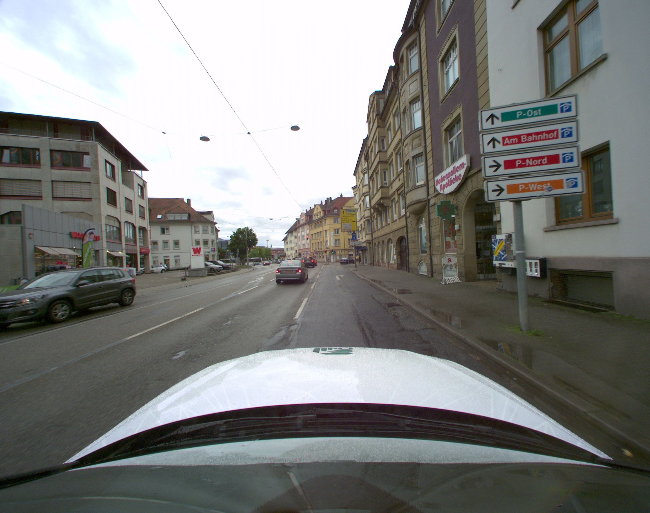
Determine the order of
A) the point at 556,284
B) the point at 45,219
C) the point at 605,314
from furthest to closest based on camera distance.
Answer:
the point at 45,219, the point at 556,284, the point at 605,314

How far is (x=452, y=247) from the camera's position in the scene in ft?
39.0

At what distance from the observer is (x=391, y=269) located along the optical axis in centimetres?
2220

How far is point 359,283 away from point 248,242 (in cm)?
5815

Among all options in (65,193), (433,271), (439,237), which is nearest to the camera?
(439,237)

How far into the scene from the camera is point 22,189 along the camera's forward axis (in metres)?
23.1

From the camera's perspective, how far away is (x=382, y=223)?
86.3ft

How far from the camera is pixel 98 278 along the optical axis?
8.97 metres

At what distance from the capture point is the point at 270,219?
41373mm

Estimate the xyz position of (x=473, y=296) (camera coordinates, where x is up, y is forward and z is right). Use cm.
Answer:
(-128, 761, 449)

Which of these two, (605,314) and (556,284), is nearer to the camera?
(605,314)

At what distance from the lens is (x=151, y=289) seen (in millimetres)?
16485

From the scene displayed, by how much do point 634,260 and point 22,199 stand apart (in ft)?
130

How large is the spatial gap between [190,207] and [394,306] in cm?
6558

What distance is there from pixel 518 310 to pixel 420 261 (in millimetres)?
10079

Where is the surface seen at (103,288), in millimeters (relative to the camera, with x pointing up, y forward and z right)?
(-1191, 8746, -8140)

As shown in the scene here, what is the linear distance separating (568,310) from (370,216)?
27.6m

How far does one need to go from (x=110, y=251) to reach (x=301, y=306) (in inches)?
1179

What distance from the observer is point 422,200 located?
14.0 m

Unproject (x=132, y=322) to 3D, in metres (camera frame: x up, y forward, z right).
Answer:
(-1.70, 6.22, -5.05)

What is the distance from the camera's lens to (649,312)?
4408 mm

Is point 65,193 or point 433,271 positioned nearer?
point 433,271

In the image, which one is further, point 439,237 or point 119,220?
point 119,220
